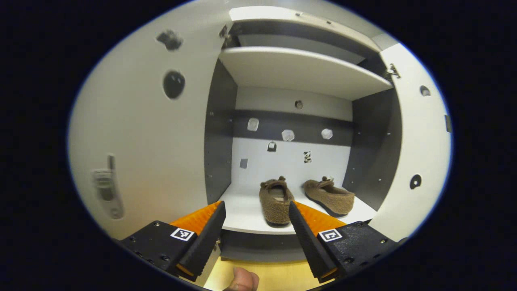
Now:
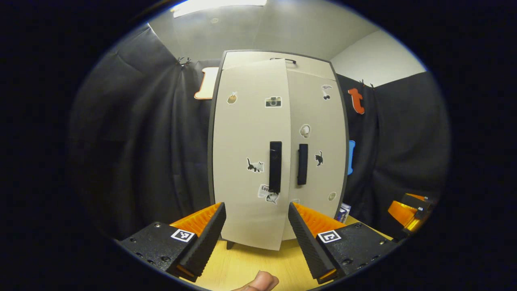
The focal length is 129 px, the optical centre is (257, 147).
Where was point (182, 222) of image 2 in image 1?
on the gripper
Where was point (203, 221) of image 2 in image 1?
on the gripper
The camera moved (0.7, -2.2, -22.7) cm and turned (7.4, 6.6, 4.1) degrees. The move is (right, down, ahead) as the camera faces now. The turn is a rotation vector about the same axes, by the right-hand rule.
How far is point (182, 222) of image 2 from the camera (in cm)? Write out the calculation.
Same point in image 1: it moves with the camera, so can't triangulate
Estimated depth ≈ 8.2 cm
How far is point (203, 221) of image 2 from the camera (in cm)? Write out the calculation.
Same point in image 1: it moves with the camera, so can't triangulate
Estimated depth ≈ 9.4 cm
